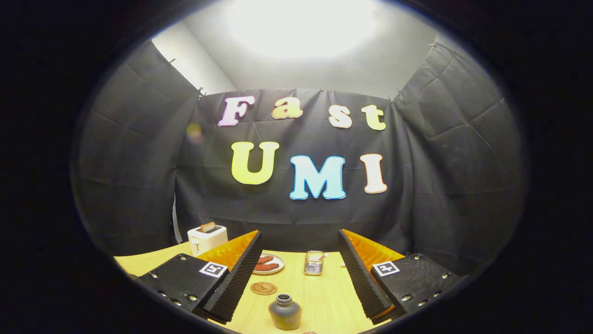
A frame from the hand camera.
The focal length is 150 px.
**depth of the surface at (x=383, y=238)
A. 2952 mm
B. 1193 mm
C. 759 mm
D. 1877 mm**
C.

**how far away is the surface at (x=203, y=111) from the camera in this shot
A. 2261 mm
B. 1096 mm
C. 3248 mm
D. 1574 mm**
B.

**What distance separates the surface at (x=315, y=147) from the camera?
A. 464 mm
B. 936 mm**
B.

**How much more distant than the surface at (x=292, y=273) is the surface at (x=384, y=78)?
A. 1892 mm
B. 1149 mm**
B.

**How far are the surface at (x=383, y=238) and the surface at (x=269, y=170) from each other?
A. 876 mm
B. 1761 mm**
A.

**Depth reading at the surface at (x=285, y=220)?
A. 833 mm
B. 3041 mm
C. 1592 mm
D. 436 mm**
A.

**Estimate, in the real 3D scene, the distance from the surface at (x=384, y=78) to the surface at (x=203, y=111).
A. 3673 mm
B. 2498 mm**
B.

